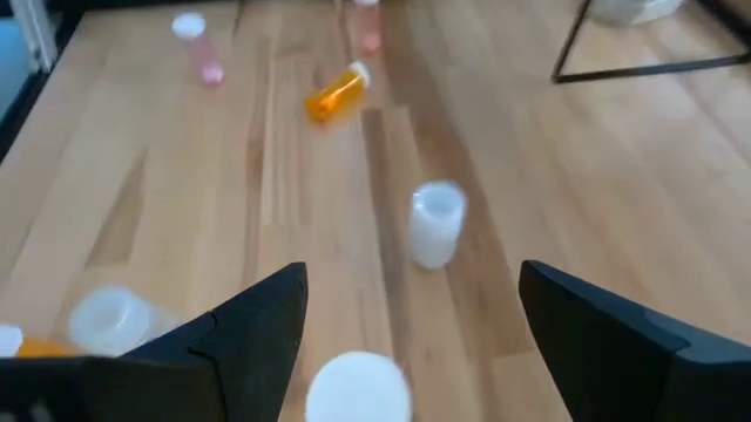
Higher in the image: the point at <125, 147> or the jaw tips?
the point at <125, 147>
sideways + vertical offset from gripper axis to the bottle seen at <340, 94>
left: 4.9 centimetres / up: 3.3 centimetres
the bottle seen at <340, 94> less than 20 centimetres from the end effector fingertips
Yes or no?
no
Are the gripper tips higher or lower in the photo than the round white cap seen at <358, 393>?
higher
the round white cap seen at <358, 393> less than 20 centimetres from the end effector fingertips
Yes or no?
yes
